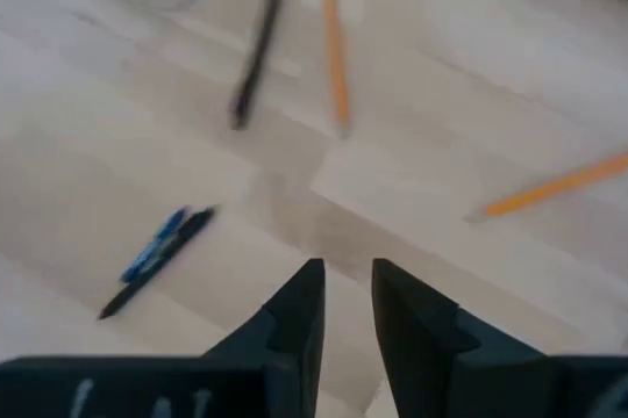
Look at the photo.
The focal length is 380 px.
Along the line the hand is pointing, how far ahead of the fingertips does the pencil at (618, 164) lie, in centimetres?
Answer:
17.6 centimetres.
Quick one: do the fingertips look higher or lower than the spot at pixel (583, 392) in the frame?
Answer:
Higher.
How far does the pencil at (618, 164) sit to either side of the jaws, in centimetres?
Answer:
Right: 21.1 centimetres.
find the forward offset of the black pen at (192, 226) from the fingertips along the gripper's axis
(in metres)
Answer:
0.210 metres.
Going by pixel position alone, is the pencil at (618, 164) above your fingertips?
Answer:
Yes.
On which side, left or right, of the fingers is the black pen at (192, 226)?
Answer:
Left.
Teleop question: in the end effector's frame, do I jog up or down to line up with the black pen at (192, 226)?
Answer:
Down.
